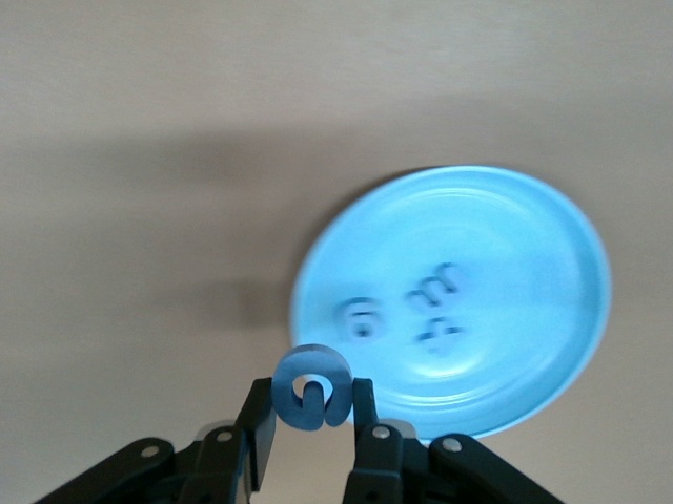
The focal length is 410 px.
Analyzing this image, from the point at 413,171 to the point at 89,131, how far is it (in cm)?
19.1

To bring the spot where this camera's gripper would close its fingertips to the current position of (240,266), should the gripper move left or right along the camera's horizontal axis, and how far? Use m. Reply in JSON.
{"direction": "left", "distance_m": 0.053}

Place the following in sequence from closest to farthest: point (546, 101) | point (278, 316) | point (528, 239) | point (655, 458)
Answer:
point (546, 101) < point (528, 239) < point (278, 316) < point (655, 458)

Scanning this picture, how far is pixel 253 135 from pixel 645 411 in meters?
0.35

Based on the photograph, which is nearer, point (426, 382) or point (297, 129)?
point (297, 129)

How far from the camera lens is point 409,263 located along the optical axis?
26.3 cm

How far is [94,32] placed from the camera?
217mm

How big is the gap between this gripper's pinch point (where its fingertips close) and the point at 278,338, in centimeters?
12.5

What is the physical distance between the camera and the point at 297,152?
24.1 centimetres

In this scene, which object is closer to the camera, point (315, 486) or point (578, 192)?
point (578, 192)

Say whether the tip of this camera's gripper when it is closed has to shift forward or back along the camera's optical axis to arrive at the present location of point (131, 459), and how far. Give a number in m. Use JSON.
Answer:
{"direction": "back", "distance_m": 0.060}

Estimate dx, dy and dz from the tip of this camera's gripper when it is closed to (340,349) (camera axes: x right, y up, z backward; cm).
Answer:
(1.2, -0.6, -11.7)

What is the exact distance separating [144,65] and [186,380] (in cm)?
20.9

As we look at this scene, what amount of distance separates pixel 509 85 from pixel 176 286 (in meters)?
0.24

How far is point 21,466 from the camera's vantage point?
31.8 cm

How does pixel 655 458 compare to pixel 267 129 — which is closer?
pixel 267 129

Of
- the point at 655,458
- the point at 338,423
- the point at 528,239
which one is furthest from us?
the point at 655,458

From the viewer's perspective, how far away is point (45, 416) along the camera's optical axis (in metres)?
0.30

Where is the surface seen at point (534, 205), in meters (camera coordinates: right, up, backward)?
(0.117, 0.029, -0.242)

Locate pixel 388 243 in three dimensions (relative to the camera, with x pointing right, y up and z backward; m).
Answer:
(0.031, 0.007, -0.258)

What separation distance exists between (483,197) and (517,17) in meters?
0.10

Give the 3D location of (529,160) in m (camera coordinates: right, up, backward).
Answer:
(0.116, 0.057, -0.246)

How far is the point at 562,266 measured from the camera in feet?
0.85

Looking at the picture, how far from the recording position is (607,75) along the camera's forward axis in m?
0.23

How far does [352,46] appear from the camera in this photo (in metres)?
0.22

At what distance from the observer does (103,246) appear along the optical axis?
0.26 m

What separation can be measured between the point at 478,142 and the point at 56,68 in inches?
9.55
